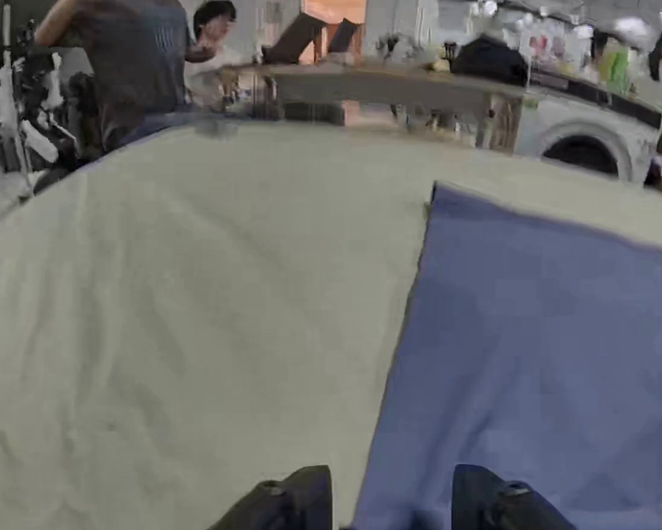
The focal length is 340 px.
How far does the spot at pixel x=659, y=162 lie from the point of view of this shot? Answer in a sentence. The spot at pixel x=659, y=162 lies at roughly 936 millimetres from the camera.
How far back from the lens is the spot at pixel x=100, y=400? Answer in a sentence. The camera's distance to the spot at pixel x=100, y=400 comes out to 178 millimetres.
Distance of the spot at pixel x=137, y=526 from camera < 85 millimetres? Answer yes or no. No.
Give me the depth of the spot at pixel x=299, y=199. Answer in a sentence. The camera's distance to the spot at pixel x=299, y=199 comes out to 418 millimetres.
